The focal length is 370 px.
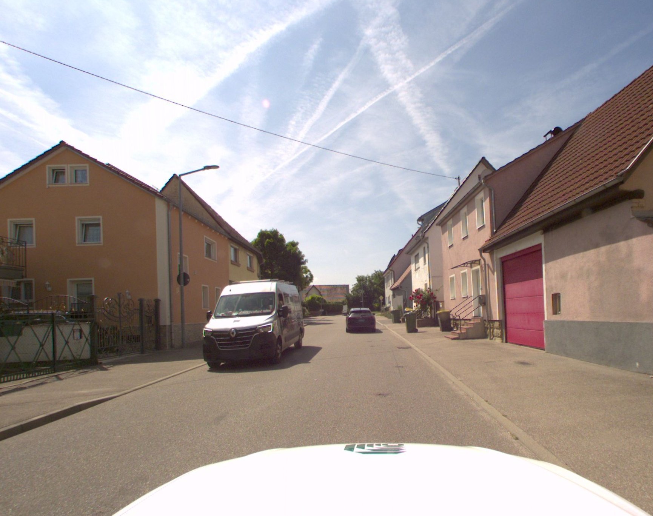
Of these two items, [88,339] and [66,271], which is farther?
[66,271]

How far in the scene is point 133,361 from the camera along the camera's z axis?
41.8 feet

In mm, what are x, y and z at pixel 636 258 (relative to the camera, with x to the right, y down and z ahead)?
(5812, -9, 6282)

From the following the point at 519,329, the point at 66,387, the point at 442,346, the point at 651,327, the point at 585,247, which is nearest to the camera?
the point at 651,327

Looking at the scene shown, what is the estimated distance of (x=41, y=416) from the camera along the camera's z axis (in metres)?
5.87

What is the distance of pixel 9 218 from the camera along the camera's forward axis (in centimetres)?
1691

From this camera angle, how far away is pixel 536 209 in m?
10.0

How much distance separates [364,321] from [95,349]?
1257 cm

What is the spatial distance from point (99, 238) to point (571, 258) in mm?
17203

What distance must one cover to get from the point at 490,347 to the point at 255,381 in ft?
24.7

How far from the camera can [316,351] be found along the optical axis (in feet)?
40.7

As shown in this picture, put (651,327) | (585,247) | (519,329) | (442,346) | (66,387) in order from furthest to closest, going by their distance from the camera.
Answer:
(442,346), (519,329), (66,387), (585,247), (651,327)

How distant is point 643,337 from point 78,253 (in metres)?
19.0

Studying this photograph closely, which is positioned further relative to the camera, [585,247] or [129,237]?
[129,237]

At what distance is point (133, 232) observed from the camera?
53.7 ft

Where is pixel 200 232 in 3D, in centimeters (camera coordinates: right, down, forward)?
(-637, -117, 2028)

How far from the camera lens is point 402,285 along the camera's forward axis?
116 ft

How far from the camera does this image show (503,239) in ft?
37.3

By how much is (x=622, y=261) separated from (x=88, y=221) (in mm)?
18566

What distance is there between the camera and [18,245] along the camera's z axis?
672 inches

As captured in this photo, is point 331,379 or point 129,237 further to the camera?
point 129,237

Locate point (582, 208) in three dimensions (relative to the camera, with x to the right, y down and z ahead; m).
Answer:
(5.75, -1.10, 7.79)

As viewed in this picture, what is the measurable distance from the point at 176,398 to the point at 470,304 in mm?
12385
